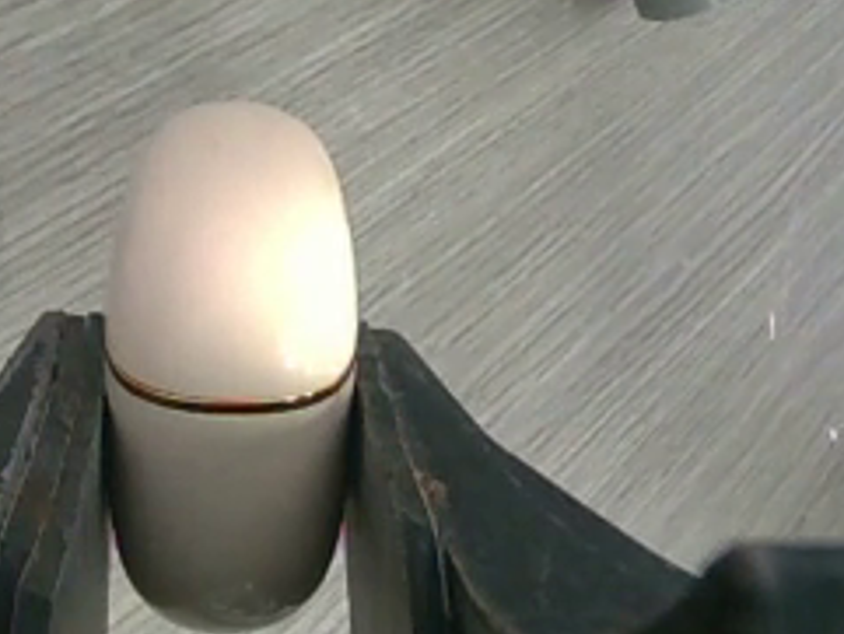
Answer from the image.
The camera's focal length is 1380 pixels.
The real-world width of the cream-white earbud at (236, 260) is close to 2.1 cm.
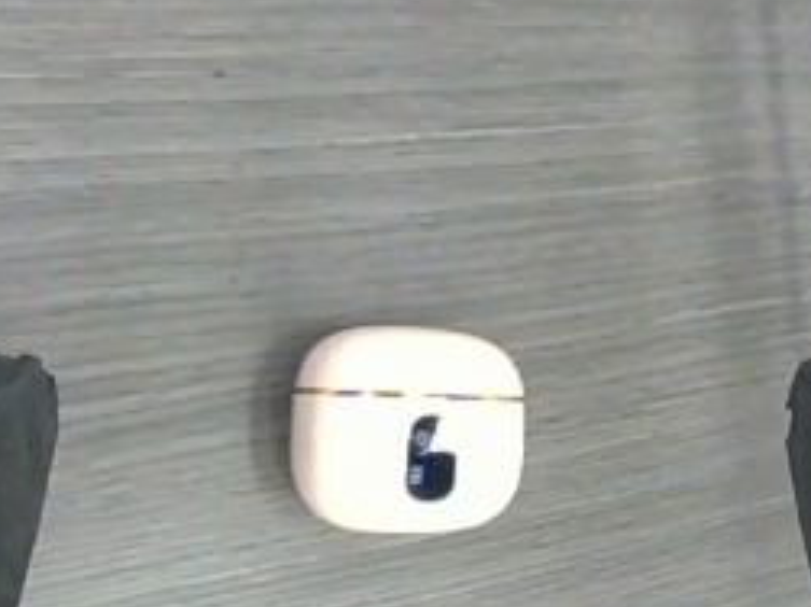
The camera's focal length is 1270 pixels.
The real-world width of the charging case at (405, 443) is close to 5.2 cm.
